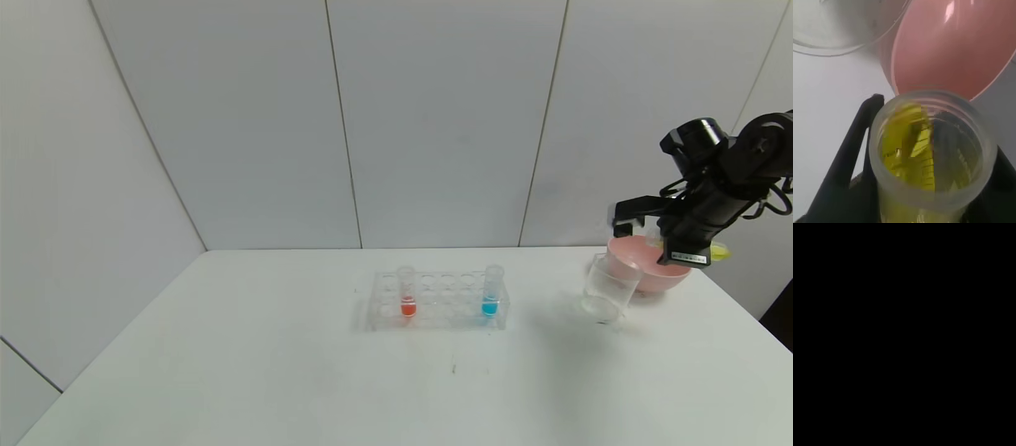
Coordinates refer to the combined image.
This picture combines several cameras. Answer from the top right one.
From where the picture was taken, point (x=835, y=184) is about 8 cm away.
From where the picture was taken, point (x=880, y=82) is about 30 cm away.
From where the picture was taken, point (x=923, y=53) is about 28 cm away.
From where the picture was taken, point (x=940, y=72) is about 29 cm away.
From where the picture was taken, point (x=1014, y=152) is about 49 cm away.
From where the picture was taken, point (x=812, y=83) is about 25 cm away.
